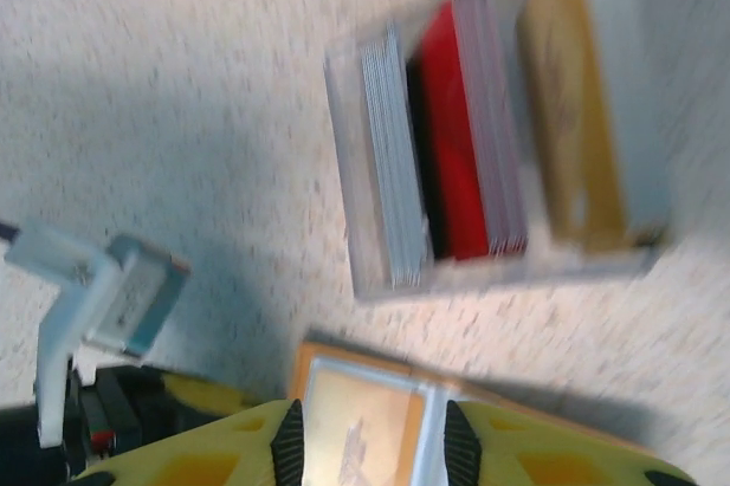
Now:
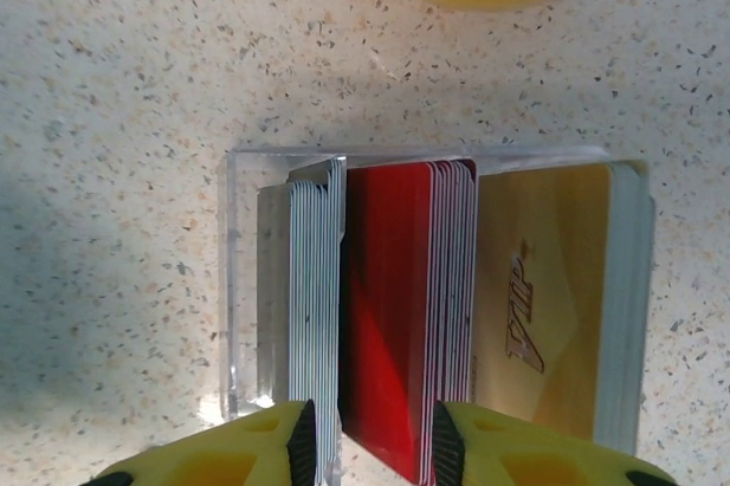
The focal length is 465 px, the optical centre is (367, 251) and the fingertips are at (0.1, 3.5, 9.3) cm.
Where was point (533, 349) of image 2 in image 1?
[569, 108]
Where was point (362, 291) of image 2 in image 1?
[433, 128]
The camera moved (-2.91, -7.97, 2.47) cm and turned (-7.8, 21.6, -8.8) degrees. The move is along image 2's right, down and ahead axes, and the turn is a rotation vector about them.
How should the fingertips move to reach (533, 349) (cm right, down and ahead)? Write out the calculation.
Same point in image 1: (569, 108)
Lens distortion: small
With the camera's turn undone = (569, 108) rotated by (7.8, -21.6, 8.8) degrees = (410, 71)
Shift in y = 71 - 349 = -278 px
Pixels from centre = 71 - 251 = -180 px
Depth = (focal length * move down - pixels from centre * move ahead) / shift = (465 * (-7.97) - (-180) * 2.47) / (-278) = (-3706.05 - (-444.6)) / (-278) = -3261.45 / (-278) = 11.7 cm
Right of the camera = (x - centre x) * depth / focal length = (533 - 367) * 11.7 / 465 = 4.2 cm
Down from the camera = (y - centre y) * depth / focal length = (349 - 251) * 11.7 / 465 = 2.5 cm
From the fingertips = (right, down, depth) - fingertips = (4.2, 2.5, 11.7) - (0.1, 3.5, 9.3) = (4.1, -1.0, 2.4) cm
Is that point where the fingertips would close? no
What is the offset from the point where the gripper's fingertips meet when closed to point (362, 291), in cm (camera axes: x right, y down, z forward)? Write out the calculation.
Same point in image 1: (433, 128)
Lens distortion: small
With the camera's turn undone = (433, 128) rotated by (7.8, -21.6, 8.8) degrees = (279, 54)
Shift in y = 54 - 291 = -237 px
Pixels from centre = 54 - 251 = -197 px
Depth = (focal length * move down - pixels from centre * move ahead) / shift = (465 * (-7.97) - (-197) * 2.47) / (-237) = (-3706.05 - (-486.59)) / (-237) = -3219.46 / (-237) = 13.6 cm
Right of the camera = (x - centre x) * depth / focal length = (362 - 367) * 13.6 / 465 = -0.1 cm
Down from the camera = (y - centre y) * depth / focal length = (291 - 251) * 13.6 / 465 = 1.2 cm
From the fingertips = (right, down, depth) - fingertips = (-0.1, 1.2, 13.6) - (0.1, 3.5, 9.3) = (-0.2, -2.3, 4.3) cm
Is that point where the fingertips would close? no
